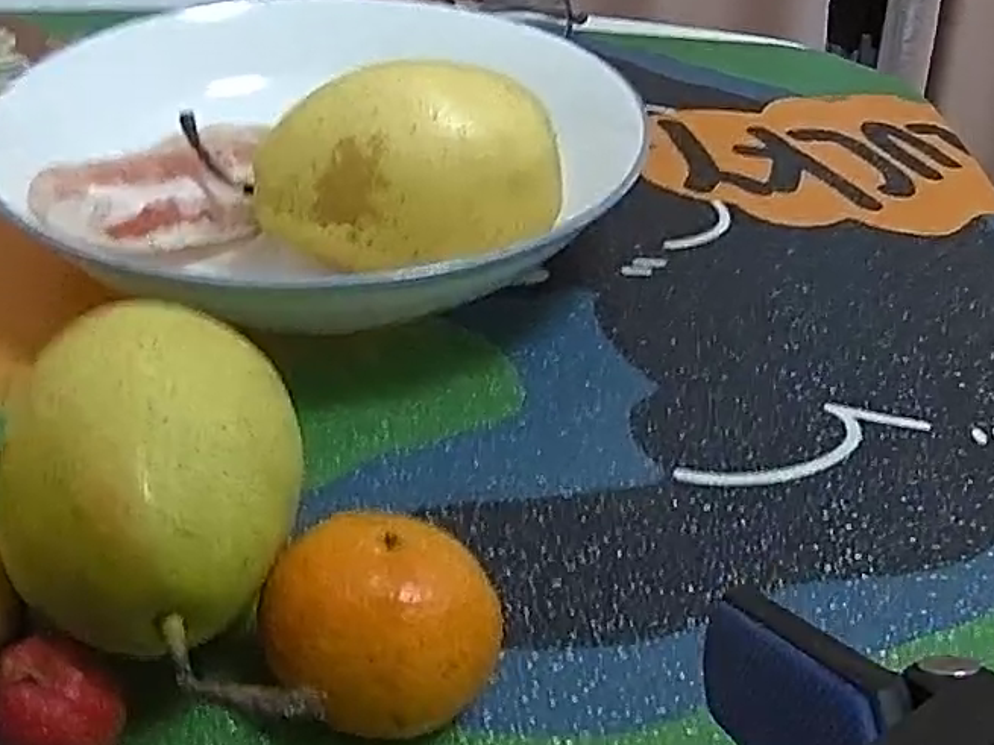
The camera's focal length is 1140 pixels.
Where should a robot be, right or left of the pear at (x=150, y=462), to pull it away from the side edge of the picture it's nearest?
Right.
Where would the pear land, top or bottom, once the image is given a quarter-turn clockwise?
Top.
